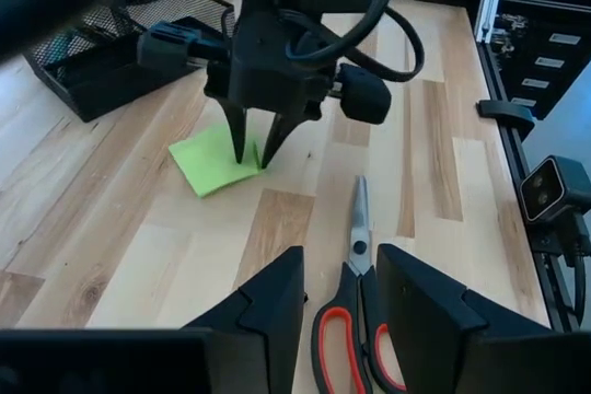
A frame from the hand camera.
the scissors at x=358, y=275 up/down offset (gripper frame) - Down 0.09 metres.
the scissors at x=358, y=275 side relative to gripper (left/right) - Right.
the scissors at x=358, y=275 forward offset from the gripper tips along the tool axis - 0.14 metres.
